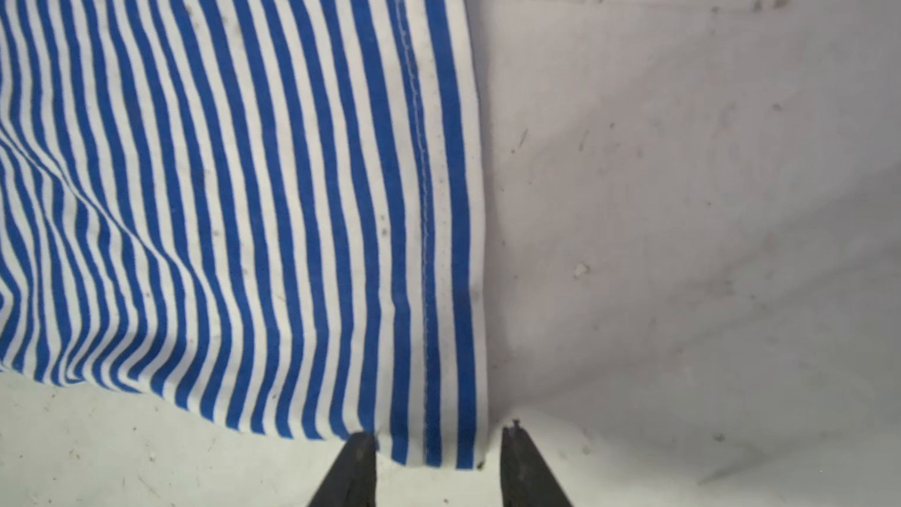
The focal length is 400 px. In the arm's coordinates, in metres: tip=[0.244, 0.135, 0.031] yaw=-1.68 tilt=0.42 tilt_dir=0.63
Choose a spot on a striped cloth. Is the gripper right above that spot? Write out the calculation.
Striped cloth: at (179, 194)
Where the gripper would land: (450, 420)
Offset right in the picture ≈ -0.089 m
Offset up in the picture ≈ 0.055 m
Picture right, in the arm's axes = (cos(yaw), sin(yaw)) = (cos(-1.68), sin(-1.68)) = (-0.109, -0.994)
Picture up, in the arm's axes = (-sin(yaw), cos(yaw)) = (0.994, -0.109)
Move = offset right × picture right + offset up × picture up = -0.089 × (-0.109, -0.994) + 0.055 × (0.994, -0.109) = (0.064, 0.082) m
Target = tip + move = (0.244, 0.135) + (0.064, 0.082) = (0.308, 0.217) m
Distance to move = √(0.064² + 0.082²) = 0.104 m
Lined up (within 0.02 m)? 0.104 ≥ 0.02, so no
